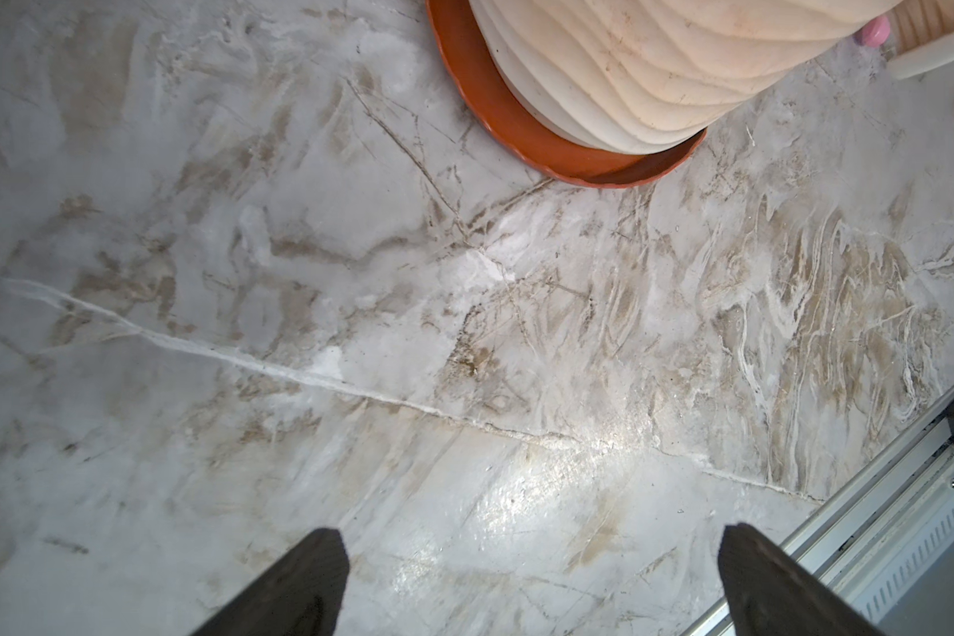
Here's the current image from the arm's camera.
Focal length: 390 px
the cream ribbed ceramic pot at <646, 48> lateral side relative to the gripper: right
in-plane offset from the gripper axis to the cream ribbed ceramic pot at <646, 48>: 5 cm right and 11 cm up
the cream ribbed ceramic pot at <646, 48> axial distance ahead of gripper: 13 cm
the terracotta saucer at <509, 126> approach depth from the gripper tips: 20 cm
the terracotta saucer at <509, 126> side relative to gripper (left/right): left
